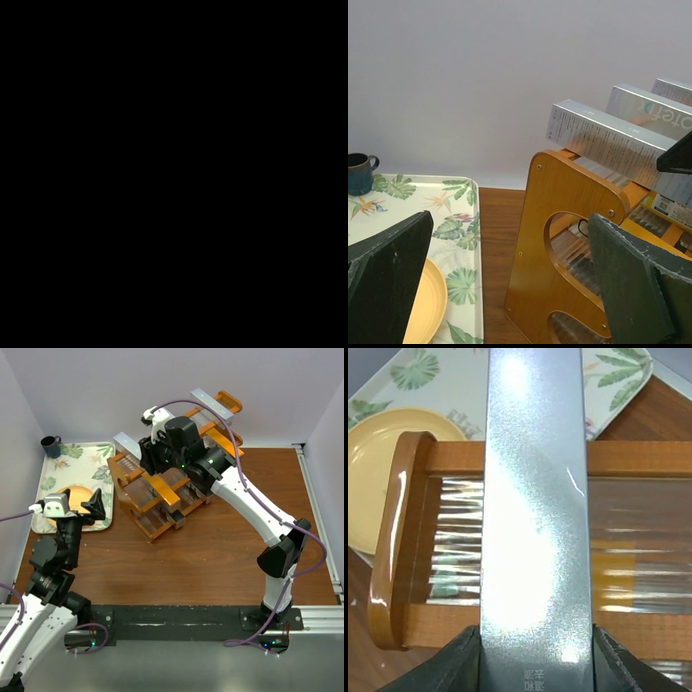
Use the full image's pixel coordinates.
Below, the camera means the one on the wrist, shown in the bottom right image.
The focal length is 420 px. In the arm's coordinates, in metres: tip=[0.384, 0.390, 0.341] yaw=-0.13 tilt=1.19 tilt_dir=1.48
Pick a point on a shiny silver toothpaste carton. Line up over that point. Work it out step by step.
Shiny silver toothpaste carton: pixel (537, 513)
Going straight down, the gripper lands at: (536, 632)
Error right in the picture ≈ 0.001 m
Error up in the picture ≈ 0.038 m
Picture right, in the arm's axes = (cos(yaw), sin(yaw)) = (cos(-0.13), sin(-0.13)) = (0.992, -0.130)
Picture up, in the arm's axes = (-sin(yaw), cos(yaw)) = (0.130, 0.992)
Move = error right × picture right + error up × picture up = 0.001 × (0.992, -0.130) + 0.038 × (0.130, 0.992) = (0.006, 0.038) m
New position = tip + move = (0.384, 0.390) + (0.006, 0.038) = (0.390, 0.428) m
Distance to move = √(0.006² + 0.038²) = 0.038 m
Lined up already (within 0.02 m)? 0.038 ≥ 0.02, so no
